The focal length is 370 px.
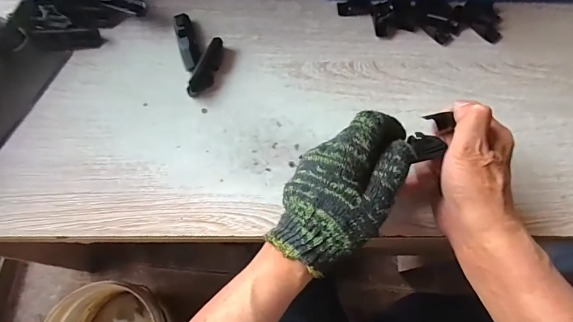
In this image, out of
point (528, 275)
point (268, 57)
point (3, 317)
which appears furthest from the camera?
point (3, 317)

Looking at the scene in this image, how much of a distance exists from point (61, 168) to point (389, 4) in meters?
0.40

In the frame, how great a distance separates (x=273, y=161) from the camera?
39.1 cm

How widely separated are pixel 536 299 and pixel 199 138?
0.33 metres

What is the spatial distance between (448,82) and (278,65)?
0.19 meters

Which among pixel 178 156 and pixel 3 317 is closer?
pixel 178 156

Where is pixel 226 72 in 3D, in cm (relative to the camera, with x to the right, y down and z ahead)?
(-6.9, -9.9, 42.0)

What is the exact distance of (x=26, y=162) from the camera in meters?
0.37

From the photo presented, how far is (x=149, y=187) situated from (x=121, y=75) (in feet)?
0.45

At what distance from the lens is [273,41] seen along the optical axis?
441 millimetres

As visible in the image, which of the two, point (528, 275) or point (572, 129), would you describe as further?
point (572, 129)

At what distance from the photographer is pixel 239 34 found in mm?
439

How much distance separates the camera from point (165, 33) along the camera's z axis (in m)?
0.43

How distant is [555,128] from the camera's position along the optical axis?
0.42 metres

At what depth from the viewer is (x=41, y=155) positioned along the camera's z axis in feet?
1.24

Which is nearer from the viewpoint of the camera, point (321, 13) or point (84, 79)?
point (84, 79)

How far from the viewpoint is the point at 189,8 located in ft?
1.46

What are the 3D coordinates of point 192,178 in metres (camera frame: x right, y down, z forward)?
(-0.098, 0.018, 0.380)

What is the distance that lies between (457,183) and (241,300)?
201mm

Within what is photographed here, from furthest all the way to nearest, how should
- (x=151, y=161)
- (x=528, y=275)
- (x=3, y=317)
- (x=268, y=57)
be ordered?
(x=3, y=317) → (x=268, y=57) → (x=151, y=161) → (x=528, y=275)

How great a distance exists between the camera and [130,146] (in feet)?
1.28

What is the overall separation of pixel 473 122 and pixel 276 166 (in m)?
0.18

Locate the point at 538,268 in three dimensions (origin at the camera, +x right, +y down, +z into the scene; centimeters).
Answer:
(18.9, 8.2, 28.2)
